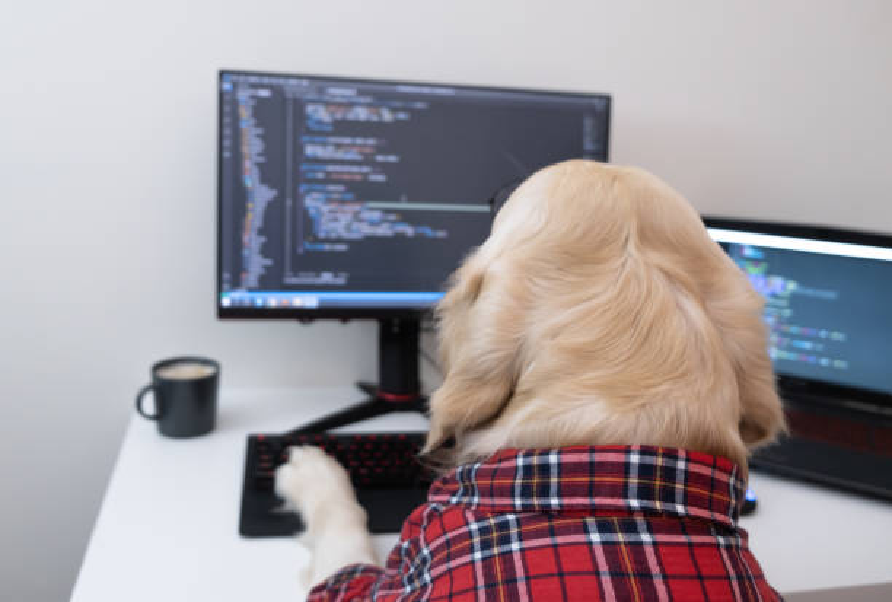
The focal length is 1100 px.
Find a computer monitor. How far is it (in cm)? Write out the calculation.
Location: (375, 193)
Endpoints: (220, 251), (608, 105)
Apparent size = √((608 - 220)² + (251 - 105)²) = 415 px
Actual size ≈ 53.9 cm
Distance = focal length × actual size / apparent size = 1100 × 53.9 / 415 = 142.9 cm
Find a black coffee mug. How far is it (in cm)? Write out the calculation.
Location: (182, 395)
Endpoints: (171, 436), (196, 357)
Apparent size = √((196 - 171)² + (436 - 357)²) = 83 px
Actual size ≈ 10.4 cm
Distance = focal length × actual size / apparent size = 1100 × 10.4 / 83 = 137.8 cm
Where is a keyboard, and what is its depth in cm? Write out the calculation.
Location: (365, 468)
Endpoints: (242, 489), (432, 474)
Apparent size = √((432 - 242)² + (489 - 474)²) = 191 px
Actual size ≈ 22.5 cm
Distance = focal length × actual size / apparent size = 1100 × 22.5 / 191 = 129.6 cm
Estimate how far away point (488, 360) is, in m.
0.998
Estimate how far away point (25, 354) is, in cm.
148.8
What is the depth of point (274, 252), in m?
1.422
